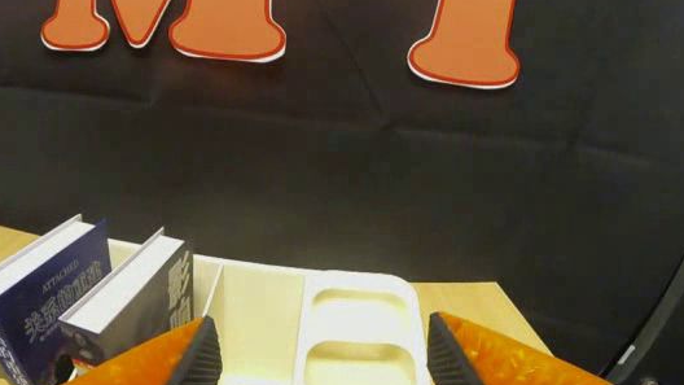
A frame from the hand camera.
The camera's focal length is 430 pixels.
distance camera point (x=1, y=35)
441 millimeters

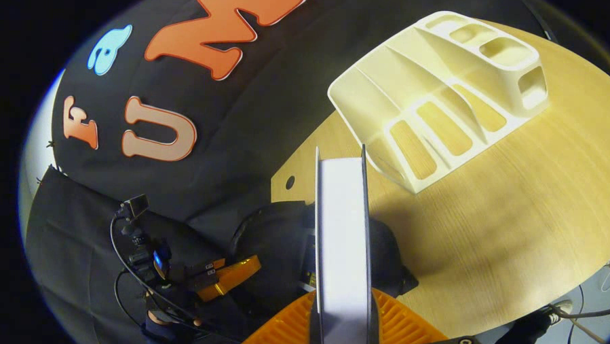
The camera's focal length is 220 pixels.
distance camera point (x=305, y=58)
529 millimeters

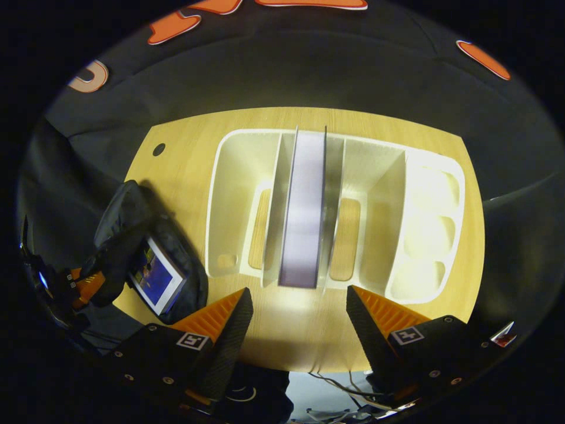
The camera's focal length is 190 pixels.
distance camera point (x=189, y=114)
483 millimeters

